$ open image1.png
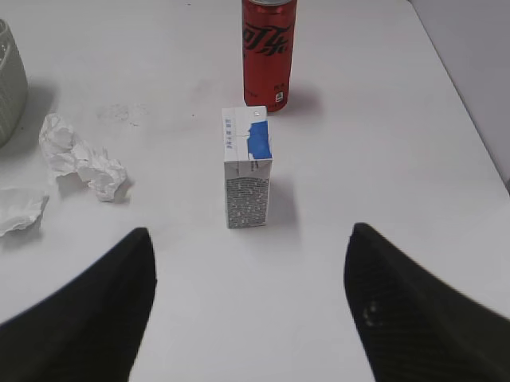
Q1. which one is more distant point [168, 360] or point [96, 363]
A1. point [168, 360]

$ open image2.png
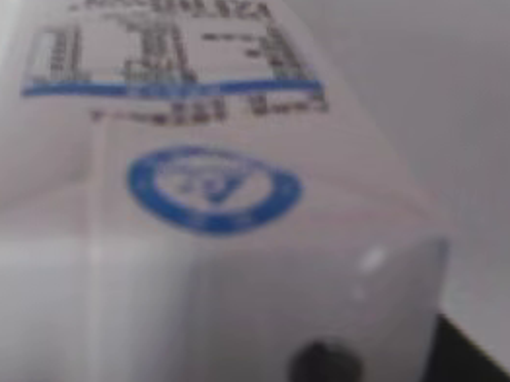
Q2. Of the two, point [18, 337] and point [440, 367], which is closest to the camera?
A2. point [18, 337]

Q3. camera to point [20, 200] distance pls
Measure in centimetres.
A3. 7.0 centimeters

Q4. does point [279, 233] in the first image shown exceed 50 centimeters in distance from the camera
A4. no

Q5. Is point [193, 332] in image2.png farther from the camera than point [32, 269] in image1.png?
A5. no

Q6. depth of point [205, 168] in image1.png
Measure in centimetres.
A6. 39.6 centimeters

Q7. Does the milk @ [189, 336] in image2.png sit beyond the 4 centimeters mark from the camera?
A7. yes

